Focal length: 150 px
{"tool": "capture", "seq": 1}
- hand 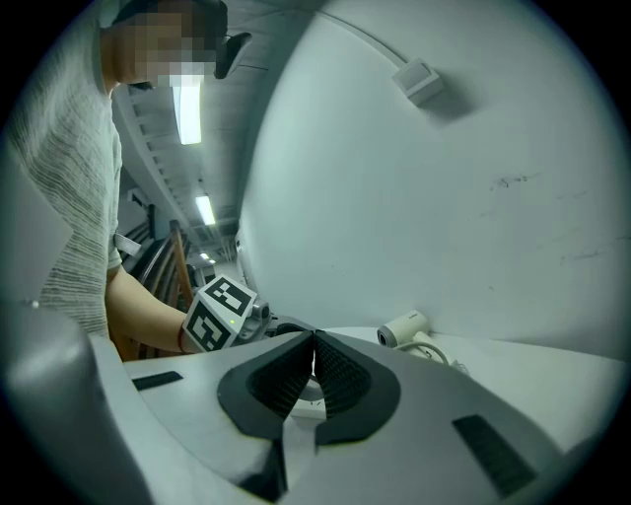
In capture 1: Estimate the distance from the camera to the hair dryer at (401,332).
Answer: 28.6 centimetres, roughly.
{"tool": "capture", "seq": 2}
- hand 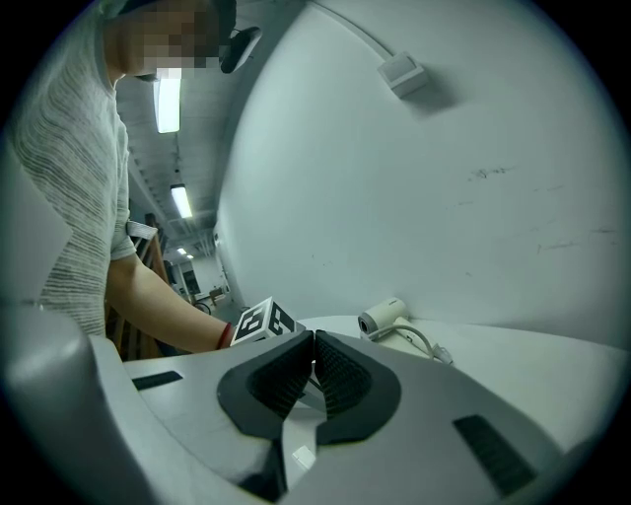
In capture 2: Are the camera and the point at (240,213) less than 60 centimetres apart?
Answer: nope
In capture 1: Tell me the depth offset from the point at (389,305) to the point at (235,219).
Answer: 253.4 centimetres, approximately.
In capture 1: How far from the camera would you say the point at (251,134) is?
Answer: Close to 126.8 centimetres.
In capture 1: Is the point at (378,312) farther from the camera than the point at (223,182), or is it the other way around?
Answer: I think the point at (223,182).
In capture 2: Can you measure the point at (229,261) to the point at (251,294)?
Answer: 104.0 centimetres
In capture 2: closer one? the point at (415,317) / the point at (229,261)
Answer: The point at (415,317) is nearer.
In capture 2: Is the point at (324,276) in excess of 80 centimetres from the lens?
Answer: nope
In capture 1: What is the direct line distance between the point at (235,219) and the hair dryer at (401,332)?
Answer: Looks like 341.6 centimetres.
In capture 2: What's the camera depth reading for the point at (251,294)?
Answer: Approximately 188.3 centimetres.
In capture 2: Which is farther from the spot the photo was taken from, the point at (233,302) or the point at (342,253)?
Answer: The point at (233,302).
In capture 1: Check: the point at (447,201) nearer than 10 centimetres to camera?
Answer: nope
